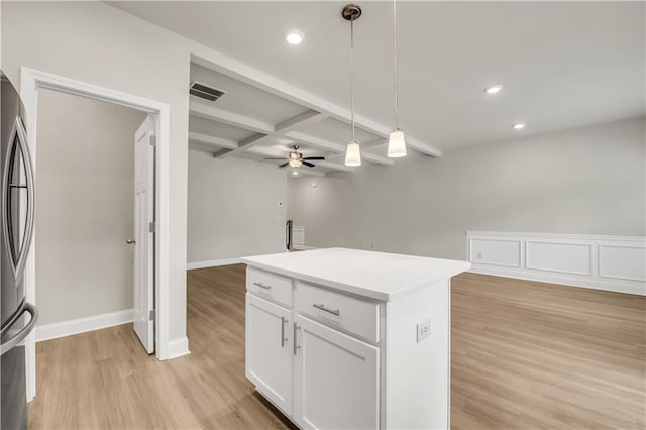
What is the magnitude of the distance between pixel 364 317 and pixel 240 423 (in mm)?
1102

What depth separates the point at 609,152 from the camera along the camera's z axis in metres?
4.21

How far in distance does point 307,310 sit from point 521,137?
18.7 ft

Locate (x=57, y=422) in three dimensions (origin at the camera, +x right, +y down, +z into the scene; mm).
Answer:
(-1501, 1170, 1483)

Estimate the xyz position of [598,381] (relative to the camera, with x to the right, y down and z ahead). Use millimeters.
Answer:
(1995, 1205, 1907)

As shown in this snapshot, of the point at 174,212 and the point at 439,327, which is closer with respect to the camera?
the point at 439,327

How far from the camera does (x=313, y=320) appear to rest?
1.29 meters

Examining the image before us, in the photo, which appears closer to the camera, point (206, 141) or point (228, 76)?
point (228, 76)

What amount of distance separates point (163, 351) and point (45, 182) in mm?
1986

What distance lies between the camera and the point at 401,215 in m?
6.96

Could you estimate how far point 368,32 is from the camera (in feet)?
7.18

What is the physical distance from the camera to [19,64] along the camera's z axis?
5.27 feet

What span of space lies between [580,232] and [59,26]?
6872mm

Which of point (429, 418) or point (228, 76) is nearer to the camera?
point (429, 418)

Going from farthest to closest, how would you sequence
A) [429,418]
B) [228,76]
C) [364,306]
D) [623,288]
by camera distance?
[623,288]
[228,76]
[429,418]
[364,306]

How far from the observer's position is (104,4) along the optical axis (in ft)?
6.25

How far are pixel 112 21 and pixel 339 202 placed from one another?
692cm

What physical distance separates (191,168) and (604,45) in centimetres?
645

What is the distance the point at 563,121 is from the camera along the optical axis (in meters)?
4.20

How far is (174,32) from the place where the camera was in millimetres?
2203

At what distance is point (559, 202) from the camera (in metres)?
4.65

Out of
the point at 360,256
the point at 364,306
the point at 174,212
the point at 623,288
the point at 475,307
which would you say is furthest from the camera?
the point at 623,288

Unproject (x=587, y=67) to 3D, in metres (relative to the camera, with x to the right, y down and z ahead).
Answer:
(2.66, -1.48, 2.64)
